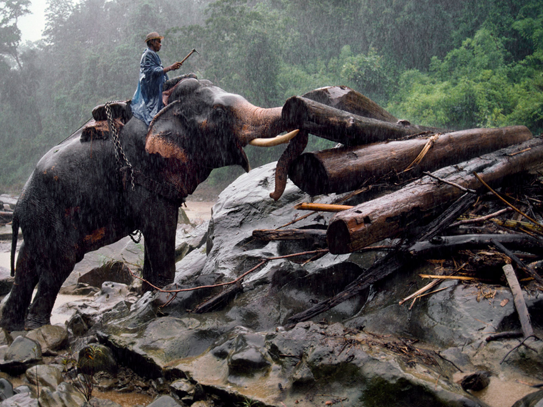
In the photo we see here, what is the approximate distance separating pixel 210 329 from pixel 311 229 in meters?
1.23

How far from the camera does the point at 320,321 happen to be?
2928 millimetres

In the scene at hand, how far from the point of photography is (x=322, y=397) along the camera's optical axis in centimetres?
235

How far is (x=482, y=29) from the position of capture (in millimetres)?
12705

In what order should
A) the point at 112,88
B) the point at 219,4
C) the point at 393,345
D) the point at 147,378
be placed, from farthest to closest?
the point at 112,88 > the point at 219,4 > the point at 147,378 > the point at 393,345

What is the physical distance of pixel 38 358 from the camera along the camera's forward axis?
12.0ft

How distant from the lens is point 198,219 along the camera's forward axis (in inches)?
497

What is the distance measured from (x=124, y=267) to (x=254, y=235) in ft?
10.1

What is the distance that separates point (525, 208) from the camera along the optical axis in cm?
382

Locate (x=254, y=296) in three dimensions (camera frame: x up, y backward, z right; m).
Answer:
(-0.81, -3.76, -0.15)

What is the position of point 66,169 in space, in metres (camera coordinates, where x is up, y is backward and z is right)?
(0.31, -4.00, -1.89)

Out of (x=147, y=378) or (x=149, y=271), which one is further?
(x=149, y=271)

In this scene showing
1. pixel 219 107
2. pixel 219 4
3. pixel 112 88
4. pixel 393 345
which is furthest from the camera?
pixel 112 88

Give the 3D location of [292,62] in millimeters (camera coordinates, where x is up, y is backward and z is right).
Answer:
(6234, -19121, 926)

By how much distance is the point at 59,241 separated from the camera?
13.1 ft

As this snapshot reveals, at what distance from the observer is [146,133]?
160 inches

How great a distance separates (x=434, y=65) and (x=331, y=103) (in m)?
12.2

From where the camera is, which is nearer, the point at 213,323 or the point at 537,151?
the point at 213,323

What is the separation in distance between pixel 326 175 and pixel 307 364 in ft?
4.43

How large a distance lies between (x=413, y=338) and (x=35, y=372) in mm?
2797

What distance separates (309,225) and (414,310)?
159 centimetres

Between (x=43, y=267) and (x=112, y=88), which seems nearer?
(x=43, y=267)

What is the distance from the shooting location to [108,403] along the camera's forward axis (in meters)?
2.91
